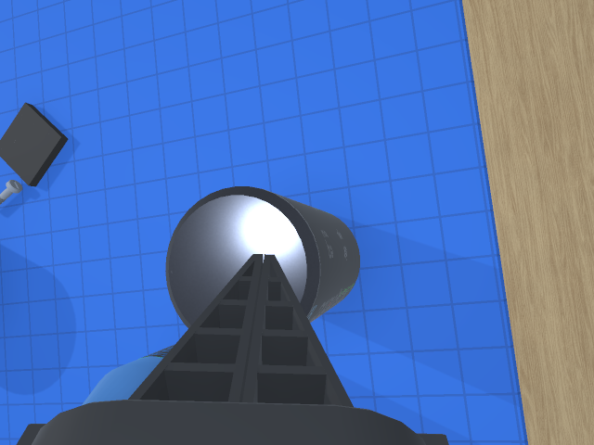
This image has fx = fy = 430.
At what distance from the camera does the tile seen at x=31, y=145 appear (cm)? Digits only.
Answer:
34.5
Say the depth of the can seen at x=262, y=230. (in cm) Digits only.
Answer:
16.6
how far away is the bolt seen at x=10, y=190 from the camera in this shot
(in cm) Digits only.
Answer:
34.5
